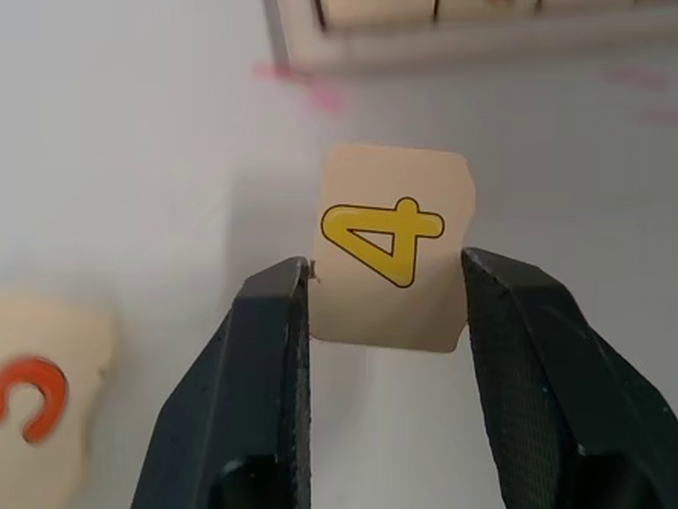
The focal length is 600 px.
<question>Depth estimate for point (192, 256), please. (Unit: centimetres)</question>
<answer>12.1 centimetres</answer>
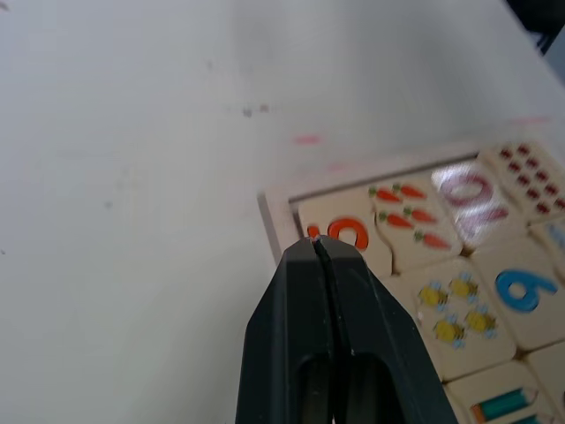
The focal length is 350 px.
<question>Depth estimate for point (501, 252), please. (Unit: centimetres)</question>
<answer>13.2 centimetres</answer>
